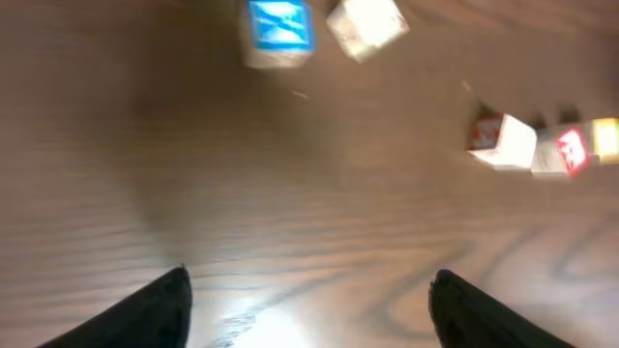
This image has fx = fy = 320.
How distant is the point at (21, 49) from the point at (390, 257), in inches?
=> 10.1 inches
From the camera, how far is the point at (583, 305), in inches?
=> 11.9 inches
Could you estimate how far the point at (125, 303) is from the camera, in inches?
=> 2.7 inches
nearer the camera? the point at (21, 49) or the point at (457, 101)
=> The point at (21, 49)
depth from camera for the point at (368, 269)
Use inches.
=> 9.0 inches
